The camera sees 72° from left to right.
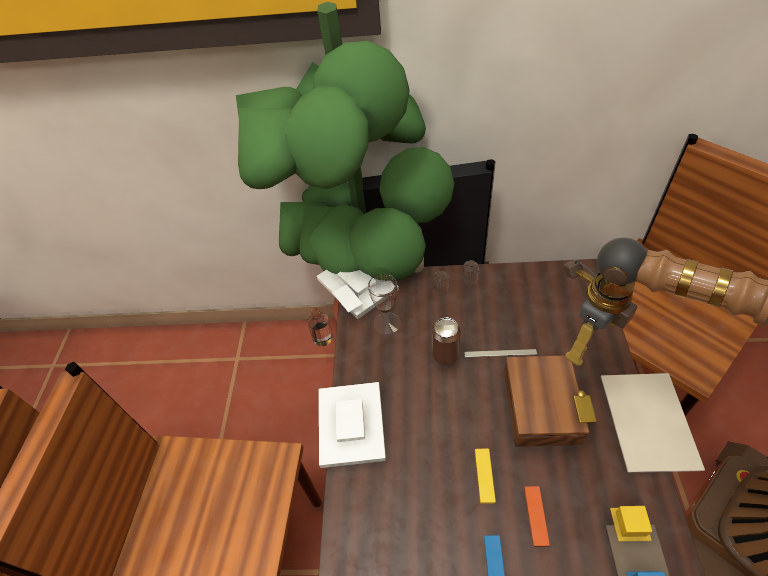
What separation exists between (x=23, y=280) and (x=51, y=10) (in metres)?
1.288

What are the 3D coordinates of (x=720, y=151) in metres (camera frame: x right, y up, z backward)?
(0.943, 0.382, -1.492)

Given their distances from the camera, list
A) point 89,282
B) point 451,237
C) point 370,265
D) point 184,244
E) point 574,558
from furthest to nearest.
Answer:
point 89,282 > point 184,244 > point 451,237 > point 370,265 > point 574,558

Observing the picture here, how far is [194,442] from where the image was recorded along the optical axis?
4.981 ft

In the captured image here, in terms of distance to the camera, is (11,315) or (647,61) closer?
(647,61)

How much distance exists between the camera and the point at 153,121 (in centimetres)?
155.8

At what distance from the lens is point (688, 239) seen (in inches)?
66.97

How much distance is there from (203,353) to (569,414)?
5.341 feet

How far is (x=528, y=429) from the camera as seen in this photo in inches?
42.34

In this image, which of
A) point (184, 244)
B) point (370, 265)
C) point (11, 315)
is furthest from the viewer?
point (11, 315)

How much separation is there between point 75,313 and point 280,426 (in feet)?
3.523

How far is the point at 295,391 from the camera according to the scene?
210.3cm

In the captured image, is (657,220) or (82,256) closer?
(657,220)

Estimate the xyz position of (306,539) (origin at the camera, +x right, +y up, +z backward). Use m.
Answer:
(-0.256, -0.830, -1.757)

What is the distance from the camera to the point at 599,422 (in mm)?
1143

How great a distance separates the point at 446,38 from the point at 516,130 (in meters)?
0.360

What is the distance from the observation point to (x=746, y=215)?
59.81 inches

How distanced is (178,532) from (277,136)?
1028mm

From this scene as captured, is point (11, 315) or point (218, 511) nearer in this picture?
point (218, 511)

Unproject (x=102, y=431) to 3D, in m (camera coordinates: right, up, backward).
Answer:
(-0.667, -0.340, -1.263)

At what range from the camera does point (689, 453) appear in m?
1.081

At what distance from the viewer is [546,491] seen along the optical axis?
1.062 m

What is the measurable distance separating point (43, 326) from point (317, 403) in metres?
1.324
